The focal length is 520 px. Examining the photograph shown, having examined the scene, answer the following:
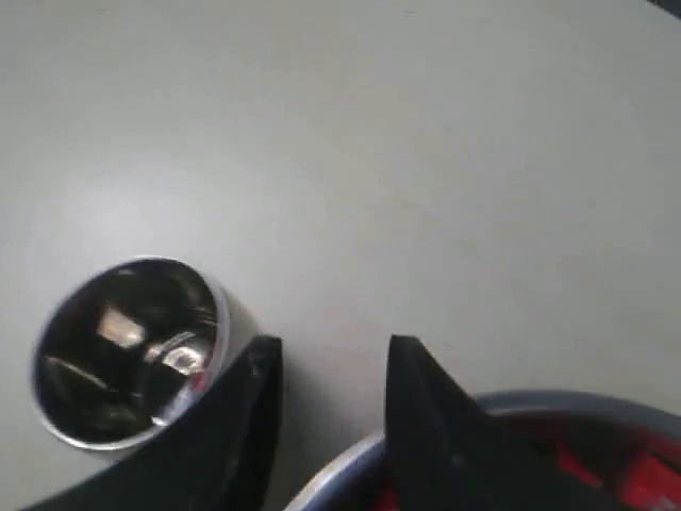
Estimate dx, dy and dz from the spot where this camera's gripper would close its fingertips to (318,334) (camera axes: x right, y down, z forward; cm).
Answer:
(-0.9, 1.6, 13.6)

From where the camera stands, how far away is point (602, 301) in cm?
24.9

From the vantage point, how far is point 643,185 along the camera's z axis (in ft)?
0.899

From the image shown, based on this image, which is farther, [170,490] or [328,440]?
[328,440]

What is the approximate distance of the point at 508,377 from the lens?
0.779 ft

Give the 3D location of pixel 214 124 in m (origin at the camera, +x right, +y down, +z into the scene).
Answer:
(-0.078, -0.070, 0.328)

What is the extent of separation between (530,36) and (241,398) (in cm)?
31.7

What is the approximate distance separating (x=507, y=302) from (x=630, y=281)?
0.193 ft

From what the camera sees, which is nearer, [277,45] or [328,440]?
[328,440]

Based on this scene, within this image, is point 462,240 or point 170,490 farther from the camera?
point 462,240

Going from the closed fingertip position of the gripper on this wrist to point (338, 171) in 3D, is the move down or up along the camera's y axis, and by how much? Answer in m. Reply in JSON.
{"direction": "up", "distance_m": 0.069}

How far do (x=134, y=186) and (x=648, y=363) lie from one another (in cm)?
28.2

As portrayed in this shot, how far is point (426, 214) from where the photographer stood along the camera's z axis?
0.920 feet

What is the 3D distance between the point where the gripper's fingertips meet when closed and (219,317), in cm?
8.1

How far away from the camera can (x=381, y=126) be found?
12.26 inches

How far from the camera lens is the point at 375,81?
32.9 centimetres

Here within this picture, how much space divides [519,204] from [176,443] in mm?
239

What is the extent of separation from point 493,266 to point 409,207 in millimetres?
54

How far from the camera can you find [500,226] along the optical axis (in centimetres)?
27.2

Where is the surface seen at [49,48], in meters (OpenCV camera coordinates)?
(-0.208, -0.135, 0.380)

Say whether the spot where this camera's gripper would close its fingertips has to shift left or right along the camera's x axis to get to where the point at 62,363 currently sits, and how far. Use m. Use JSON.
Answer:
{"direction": "left", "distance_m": 0.104}

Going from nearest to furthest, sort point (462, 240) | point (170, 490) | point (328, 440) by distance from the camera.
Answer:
point (170, 490)
point (328, 440)
point (462, 240)

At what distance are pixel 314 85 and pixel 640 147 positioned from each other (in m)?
0.190

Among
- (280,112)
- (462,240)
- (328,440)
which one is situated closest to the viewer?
(328,440)

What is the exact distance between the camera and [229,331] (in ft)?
0.633

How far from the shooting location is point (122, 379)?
228 millimetres

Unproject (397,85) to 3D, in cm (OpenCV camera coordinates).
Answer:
(3.6, -9.3, 32.5)
